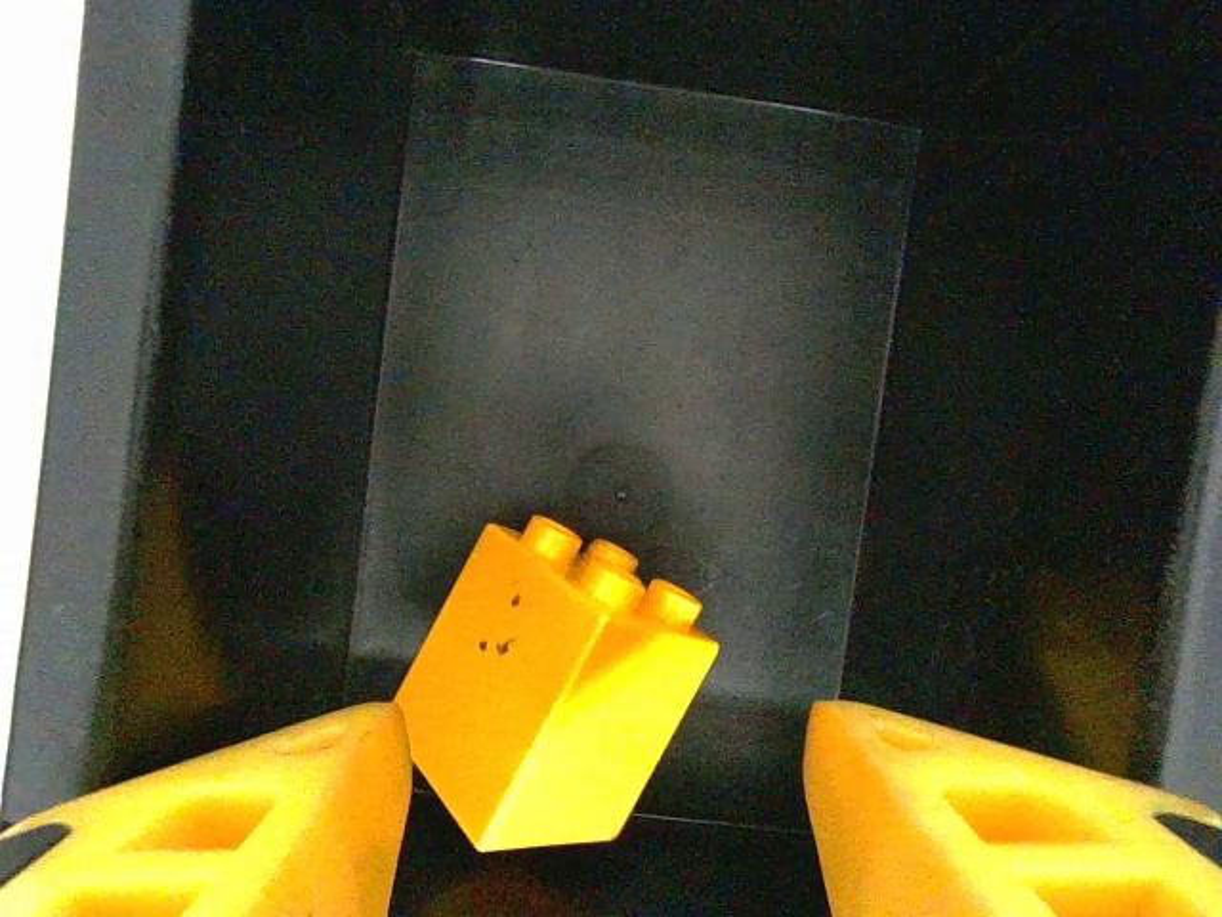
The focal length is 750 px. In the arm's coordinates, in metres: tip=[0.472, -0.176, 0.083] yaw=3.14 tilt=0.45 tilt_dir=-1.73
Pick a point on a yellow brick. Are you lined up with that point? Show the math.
Yellow brick: pixel (554, 688)
Spot straight below the gripper: (596, 698)
Offset right in the picture: about -0.006 m
Offset up in the picture: about 0.002 m
Picture right, in the arm's axes = (cos(yaw), sin(yaw)) = (cos(3.14), sin(3.14)) = (-1.000, 0.002)
Picture up, in the arm's axes = (-sin(yaw), cos(yaw)) = (-0.002, -1.000)
Move = offset right * picture right + offset up * picture up = -0.006 * (-1.000, 0.002) + 0.002 * (-0.002, -1.000) = (0.006, -0.002) m
Target = tip + move = (0.472, -0.176) + (0.006, -0.002) = (0.478, -0.178) m
Distance to move = sqrt(0.006^2 + (-0.002)^2) = 0.006 m
Lined up (within 0.02 m)? 0.006 < 0.02, so yes
